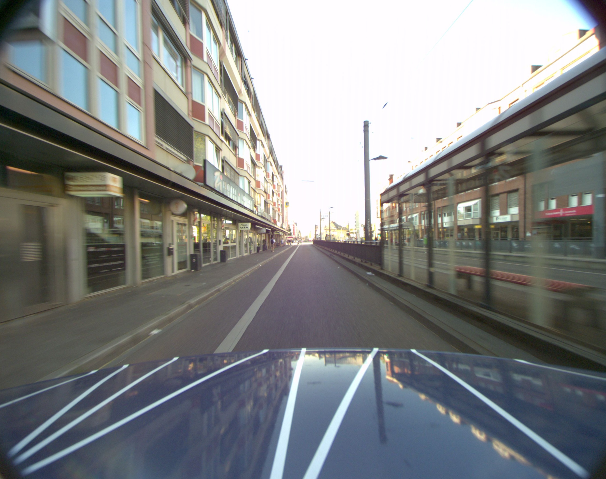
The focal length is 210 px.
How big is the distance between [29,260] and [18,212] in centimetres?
90

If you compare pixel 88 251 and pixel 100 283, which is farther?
pixel 100 283

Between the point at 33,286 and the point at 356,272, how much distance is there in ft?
28.4

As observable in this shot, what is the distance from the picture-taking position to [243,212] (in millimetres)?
14271

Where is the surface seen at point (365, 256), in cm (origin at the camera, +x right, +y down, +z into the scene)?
(256, 63, 892)

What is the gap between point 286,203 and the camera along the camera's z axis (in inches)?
2094

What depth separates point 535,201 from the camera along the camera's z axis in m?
2.33

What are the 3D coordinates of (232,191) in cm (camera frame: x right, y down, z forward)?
(-410, -287, 1218)

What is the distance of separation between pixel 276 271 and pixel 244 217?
19.7 ft

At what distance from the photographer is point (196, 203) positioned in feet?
27.8

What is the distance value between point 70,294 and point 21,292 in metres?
0.85

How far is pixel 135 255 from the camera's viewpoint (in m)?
6.31

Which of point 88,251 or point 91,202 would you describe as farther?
point 88,251

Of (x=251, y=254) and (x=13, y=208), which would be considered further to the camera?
(x=251, y=254)

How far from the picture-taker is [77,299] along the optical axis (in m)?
4.82

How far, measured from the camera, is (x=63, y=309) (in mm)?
4497

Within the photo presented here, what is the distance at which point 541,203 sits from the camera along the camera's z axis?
2.31 meters

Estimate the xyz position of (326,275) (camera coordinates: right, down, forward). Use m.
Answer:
(0.96, 1.45, 9.15)

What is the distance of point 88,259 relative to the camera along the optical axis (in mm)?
5121

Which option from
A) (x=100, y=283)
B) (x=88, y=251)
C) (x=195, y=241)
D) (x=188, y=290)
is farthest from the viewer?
(x=195, y=241)

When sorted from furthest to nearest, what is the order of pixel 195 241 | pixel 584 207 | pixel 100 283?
pixel 195 241, pixel 100 283, pixel 584 207

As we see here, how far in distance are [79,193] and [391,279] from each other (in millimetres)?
7719

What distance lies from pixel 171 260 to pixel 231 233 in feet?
26.5
